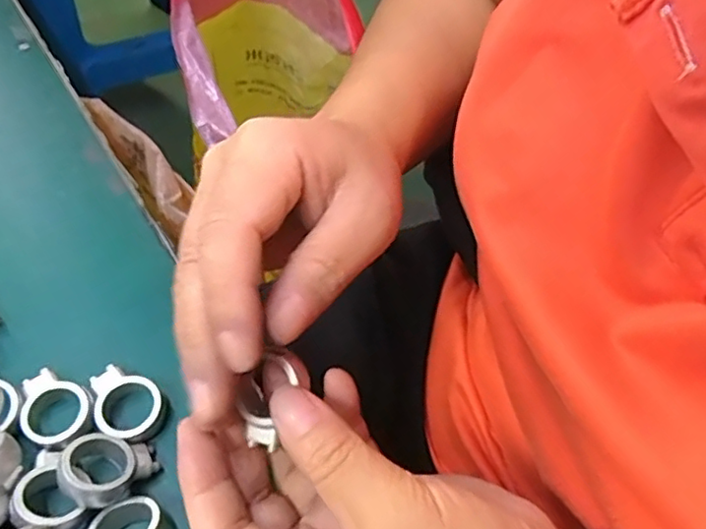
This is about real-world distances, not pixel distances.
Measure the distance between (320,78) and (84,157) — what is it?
17.94 inches

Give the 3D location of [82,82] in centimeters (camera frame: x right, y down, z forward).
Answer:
(-50.3, -33.9, 114.8)

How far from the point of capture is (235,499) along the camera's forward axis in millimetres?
198

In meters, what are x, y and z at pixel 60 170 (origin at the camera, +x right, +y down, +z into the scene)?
(-0.153, -0.049, 0.324)

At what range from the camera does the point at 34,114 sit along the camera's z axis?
13.56 inches

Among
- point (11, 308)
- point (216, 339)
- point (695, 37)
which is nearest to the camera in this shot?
point (695, 37)

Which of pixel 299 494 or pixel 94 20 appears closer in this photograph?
pixel 299 494

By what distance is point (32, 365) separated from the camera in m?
0.260

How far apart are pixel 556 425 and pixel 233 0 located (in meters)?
0.638

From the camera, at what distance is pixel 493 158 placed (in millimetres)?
232

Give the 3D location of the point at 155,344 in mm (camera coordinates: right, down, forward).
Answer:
(-87, 35, 271)

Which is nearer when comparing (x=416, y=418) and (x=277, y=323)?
(x=277, y=323)

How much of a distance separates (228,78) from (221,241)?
0.692 m

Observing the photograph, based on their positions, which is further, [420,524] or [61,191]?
[61,191]

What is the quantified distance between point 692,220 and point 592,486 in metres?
0.096

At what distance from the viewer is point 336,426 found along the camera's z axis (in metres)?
0.189

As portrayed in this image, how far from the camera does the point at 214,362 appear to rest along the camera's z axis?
18.5cm

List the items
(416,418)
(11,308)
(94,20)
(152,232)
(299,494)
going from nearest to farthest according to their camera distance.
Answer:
(299,494) → (11,308) → (152,232) → (416,418) → (94,20)

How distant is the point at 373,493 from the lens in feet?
0.567

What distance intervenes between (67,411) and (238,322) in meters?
0.122

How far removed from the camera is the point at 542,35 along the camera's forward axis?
8.37 inches

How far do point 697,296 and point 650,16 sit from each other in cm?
7.9

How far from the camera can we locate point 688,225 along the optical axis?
0.173 metres
